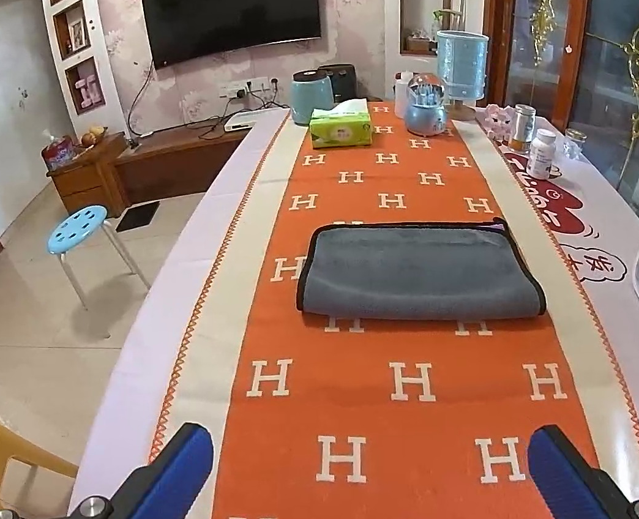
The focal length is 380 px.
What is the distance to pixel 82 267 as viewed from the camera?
198.6 cm

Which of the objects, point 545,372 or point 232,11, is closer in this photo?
point 545,372

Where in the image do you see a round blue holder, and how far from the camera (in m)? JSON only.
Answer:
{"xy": [428, 111], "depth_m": 0.815}

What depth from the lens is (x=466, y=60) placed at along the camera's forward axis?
2.694ft

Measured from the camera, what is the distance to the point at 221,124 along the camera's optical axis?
2279 mm

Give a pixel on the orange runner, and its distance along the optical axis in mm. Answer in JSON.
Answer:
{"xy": [404, 396], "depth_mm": 349}

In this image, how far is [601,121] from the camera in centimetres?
72.0

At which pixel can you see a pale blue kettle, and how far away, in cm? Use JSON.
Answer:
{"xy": [310, 97], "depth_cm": 90.7}

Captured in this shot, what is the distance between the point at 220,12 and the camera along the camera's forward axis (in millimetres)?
1889

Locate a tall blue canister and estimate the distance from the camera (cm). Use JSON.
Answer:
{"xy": [463, 68], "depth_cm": 83.7}

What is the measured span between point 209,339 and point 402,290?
241mm

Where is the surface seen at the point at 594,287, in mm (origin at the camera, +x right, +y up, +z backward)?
(388, -26, -431)

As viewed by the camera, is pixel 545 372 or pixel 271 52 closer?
pixel 545 372

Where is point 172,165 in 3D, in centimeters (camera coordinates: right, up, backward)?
(-94.2, 62.0, -223.4)

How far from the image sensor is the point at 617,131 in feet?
2.150

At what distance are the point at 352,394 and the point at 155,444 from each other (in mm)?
218

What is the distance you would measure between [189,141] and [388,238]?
1.976 meters

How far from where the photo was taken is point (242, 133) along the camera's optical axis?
2.081 meters

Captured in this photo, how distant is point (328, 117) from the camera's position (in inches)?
31.64

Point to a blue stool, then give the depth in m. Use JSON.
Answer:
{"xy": [78, 225], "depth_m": 1.363}

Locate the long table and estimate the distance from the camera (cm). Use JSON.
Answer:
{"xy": [147, 323], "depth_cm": 47.4}

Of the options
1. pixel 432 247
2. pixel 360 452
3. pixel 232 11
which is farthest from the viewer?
pixel 232 11

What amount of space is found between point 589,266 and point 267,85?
88.72 inches
